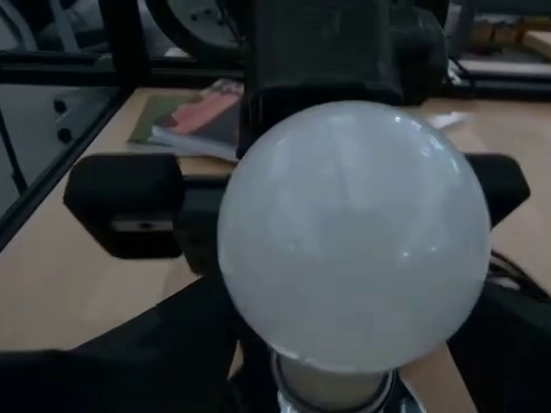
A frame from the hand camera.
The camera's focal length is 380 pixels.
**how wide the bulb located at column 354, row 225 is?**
5.3 cm.

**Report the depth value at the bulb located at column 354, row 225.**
6.5 cm.

